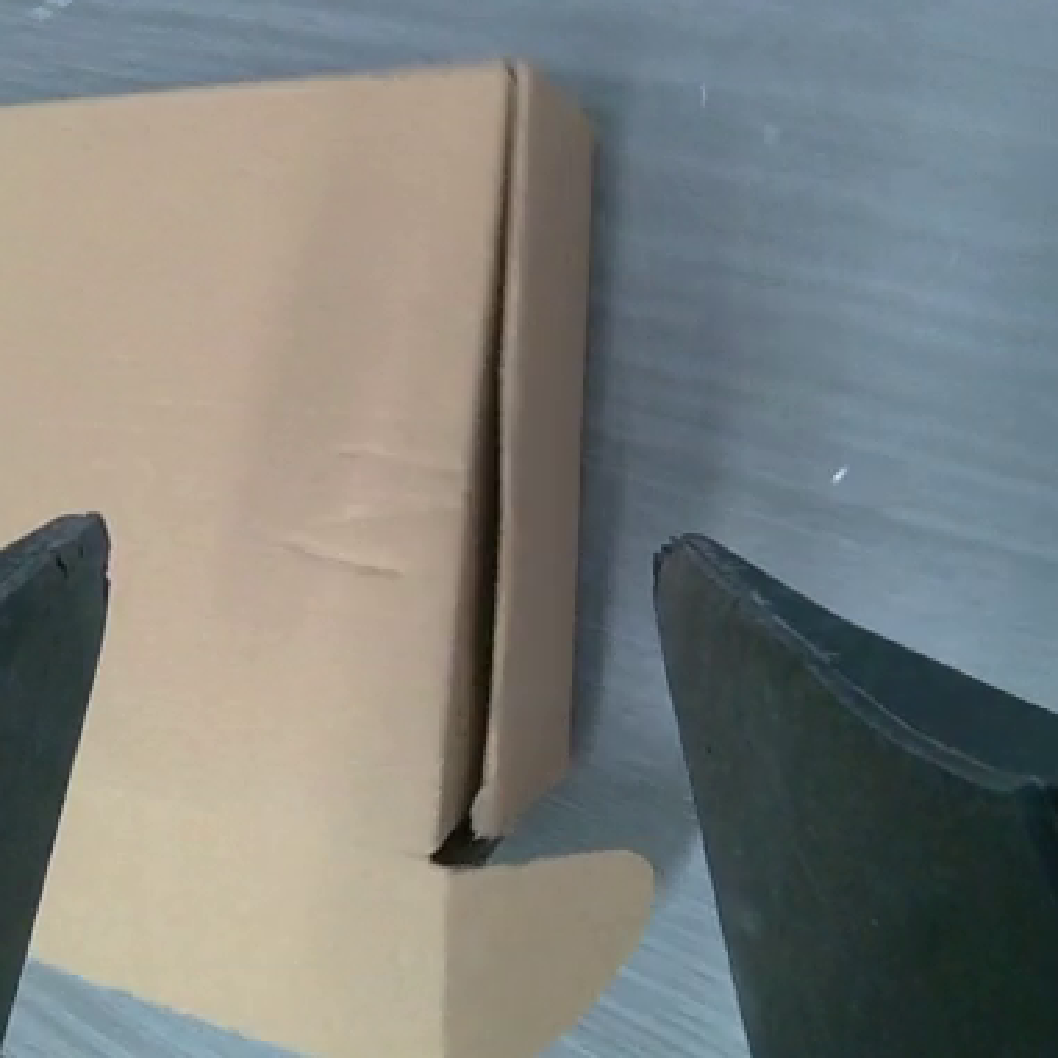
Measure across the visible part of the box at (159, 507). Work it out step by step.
True size: about 23.9 cm
Endpoints: (126, 97), (201, 1013)
Size in the image = sqrt((201 - 126)^2 + (1013 - 97)^2) = 919 px
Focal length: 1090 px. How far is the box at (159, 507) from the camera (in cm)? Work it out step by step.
Depth = focal length * true size / size in the image = 1090 * 23.9 / 919 = 28.3 cm
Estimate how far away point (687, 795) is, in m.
0.291
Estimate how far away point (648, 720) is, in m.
0.296
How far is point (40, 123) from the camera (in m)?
0.312
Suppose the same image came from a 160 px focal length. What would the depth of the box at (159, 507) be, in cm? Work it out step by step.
Depth = focal length * true size / size in the image = 160 * 23.9 / 919 = 4.2 cm
